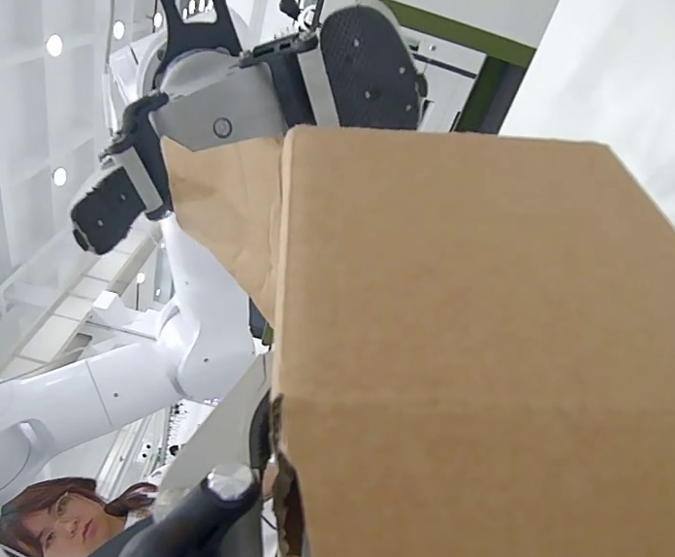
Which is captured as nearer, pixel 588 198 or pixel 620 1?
pixel 588 198

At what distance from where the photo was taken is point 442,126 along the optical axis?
149.3 cm

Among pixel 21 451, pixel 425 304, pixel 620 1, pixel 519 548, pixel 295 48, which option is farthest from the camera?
pixel 21 451

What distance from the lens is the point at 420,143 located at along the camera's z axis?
116 mm

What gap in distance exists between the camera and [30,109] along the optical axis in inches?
187.84

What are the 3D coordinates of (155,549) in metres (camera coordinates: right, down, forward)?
(-0.028, 0.042, 0.064)

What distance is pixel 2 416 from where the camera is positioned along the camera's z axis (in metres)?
0.41

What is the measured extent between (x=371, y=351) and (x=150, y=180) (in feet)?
0.55

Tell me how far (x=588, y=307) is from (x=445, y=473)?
4.2 centimetres

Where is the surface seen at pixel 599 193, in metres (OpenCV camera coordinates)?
(0.058, -0.019, 0.107)

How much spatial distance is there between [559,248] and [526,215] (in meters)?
0.01

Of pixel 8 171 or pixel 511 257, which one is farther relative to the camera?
pixel 8 171

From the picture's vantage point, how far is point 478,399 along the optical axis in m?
0.06

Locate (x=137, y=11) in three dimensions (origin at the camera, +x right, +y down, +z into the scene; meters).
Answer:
(-2.505, -3.351, 5.909)

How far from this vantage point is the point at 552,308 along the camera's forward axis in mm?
79

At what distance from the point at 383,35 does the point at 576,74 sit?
0.960 ft

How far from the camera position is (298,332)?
69 millimetres

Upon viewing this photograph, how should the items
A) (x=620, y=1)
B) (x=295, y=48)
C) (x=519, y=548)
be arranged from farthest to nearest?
(x=620, y=1)
(x=295, y=48)
(x=519, y=548)

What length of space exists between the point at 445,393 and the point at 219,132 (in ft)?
0.62

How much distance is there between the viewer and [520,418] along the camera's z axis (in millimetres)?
63

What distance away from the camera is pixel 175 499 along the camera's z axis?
0.250 feet

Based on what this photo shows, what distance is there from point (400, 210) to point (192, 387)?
453mm

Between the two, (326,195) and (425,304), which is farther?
(326,195)
